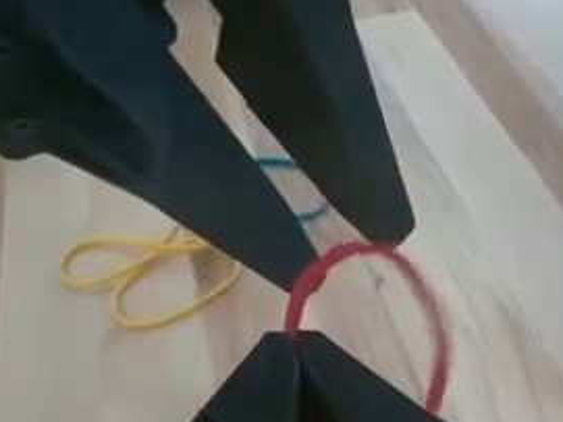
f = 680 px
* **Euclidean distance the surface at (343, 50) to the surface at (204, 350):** 6.6 inches
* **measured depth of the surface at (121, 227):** 12.5 inches
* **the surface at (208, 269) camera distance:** 11.8 inches
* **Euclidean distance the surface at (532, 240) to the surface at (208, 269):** 5.8 inches
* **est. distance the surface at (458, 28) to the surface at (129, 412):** 12.5 inches
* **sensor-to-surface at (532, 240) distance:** 12.3 inches
